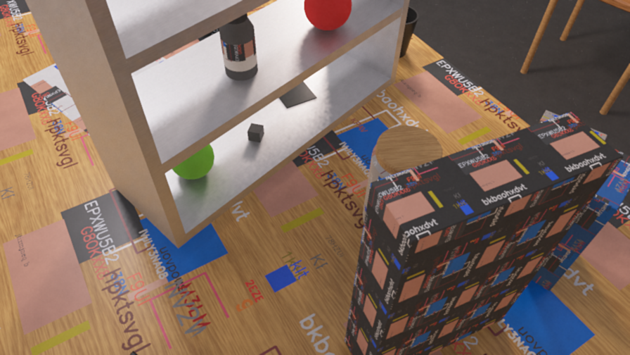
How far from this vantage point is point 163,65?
654 mm

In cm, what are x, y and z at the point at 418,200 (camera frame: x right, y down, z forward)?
(7.2, 1.6, 33.6)

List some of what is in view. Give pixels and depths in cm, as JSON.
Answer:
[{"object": "bottle", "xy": [239, 48], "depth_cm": 59.8}, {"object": "box", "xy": [468, 234], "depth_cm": 34.7}, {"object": "tile", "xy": [297, 96], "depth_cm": 82.9}, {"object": "block", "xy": [255, 132], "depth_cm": 74.4}]

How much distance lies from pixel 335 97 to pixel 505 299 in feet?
1.45

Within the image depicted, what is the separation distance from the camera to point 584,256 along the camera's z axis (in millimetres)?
654

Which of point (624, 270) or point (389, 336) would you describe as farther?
point (624, 270)

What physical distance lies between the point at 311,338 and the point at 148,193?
26.3 cm

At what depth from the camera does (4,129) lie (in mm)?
790

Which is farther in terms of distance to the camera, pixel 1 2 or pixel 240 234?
pixel 1 2

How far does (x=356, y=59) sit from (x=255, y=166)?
0.32 meters

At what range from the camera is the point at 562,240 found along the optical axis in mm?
555

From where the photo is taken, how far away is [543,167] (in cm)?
35.8

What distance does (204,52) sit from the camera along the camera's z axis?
0.67 meters

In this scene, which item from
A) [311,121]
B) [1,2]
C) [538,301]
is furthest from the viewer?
[1,2]

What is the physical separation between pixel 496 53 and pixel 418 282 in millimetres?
2209

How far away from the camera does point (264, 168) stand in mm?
724

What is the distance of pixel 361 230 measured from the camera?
26.59 inches

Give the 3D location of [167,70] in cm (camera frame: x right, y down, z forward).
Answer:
(-19.7, -14.3, 64.6)
